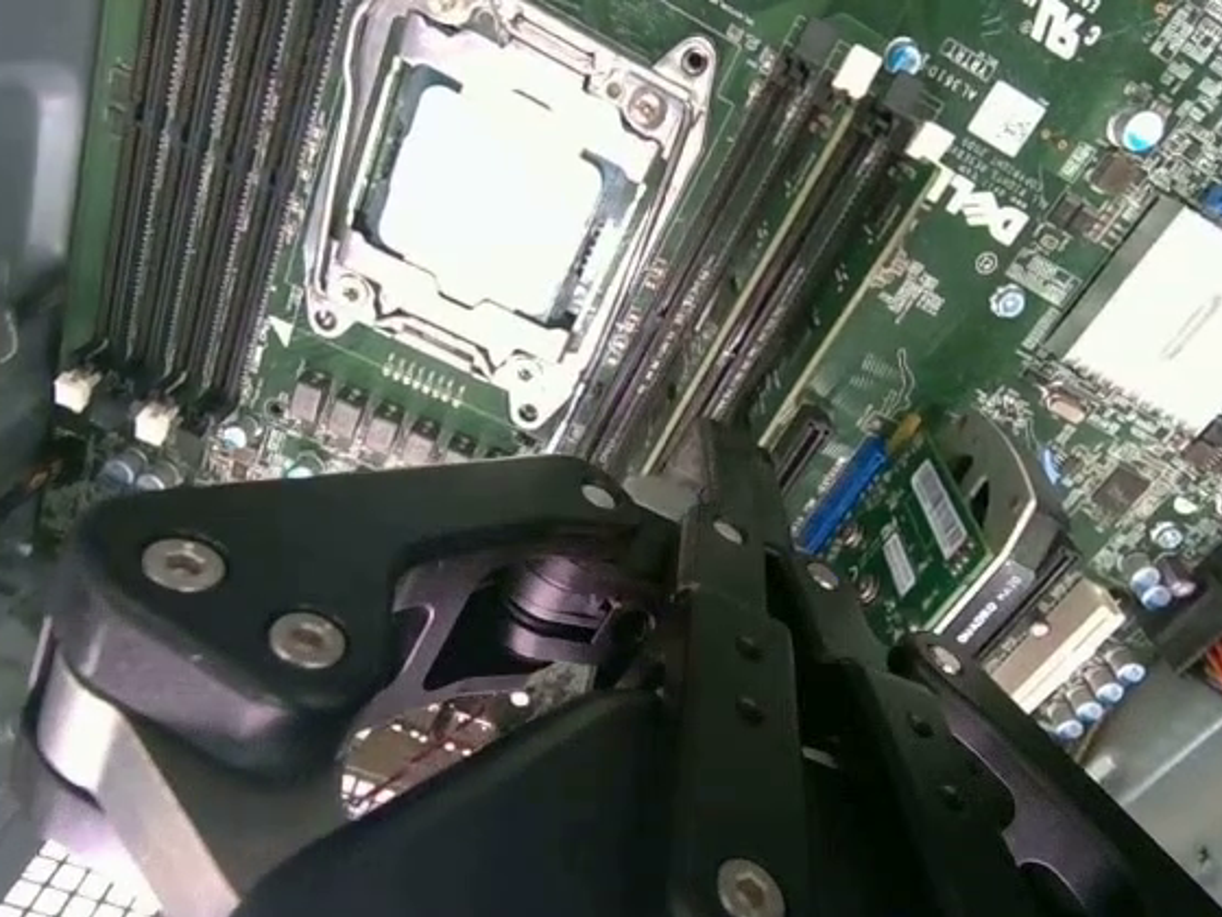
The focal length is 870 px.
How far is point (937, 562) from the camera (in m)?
0.18
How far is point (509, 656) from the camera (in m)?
0.11
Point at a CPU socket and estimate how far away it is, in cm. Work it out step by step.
Location: (507, 164)
Opposite edges: (324, 168), (654, 242)
Span in pixels = sqrt((654 - 324)^2 + (242 - 168)^2) = 338 px
Real span ≈ 7.8 cm
Distance from the camera = focal length * real span / span in pixels = 870 * 7.8 / 338 = 20.1 cm
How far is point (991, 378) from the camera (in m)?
0.22
